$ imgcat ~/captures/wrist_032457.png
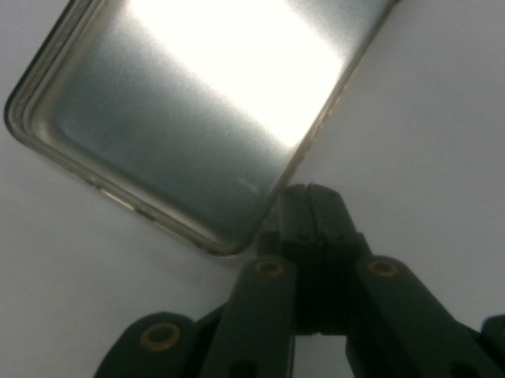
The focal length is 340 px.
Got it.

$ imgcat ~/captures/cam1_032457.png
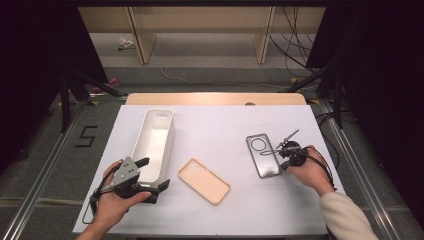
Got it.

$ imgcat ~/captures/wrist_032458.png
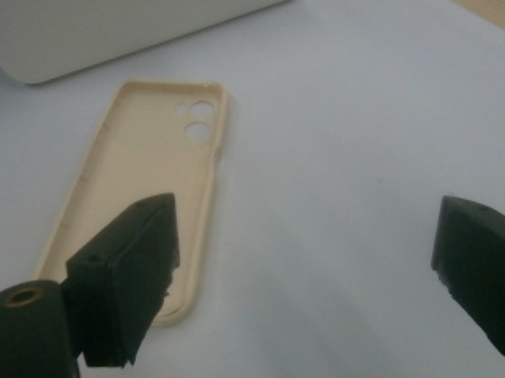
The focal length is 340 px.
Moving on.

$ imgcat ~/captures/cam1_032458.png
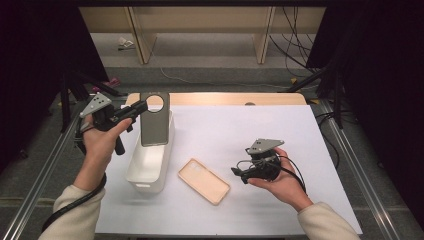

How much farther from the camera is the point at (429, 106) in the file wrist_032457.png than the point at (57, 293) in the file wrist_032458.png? 64 mm.
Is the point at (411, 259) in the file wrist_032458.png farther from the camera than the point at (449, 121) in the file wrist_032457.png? Yes.
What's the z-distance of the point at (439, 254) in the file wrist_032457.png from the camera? 133 mm.
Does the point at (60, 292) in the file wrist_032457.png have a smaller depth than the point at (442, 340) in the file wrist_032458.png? Yes.
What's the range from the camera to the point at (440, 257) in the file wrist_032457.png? 133 mm.
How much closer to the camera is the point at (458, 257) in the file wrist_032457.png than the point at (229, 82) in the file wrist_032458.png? 132 mm.
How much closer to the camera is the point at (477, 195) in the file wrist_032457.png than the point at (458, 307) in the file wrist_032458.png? 37 mm.
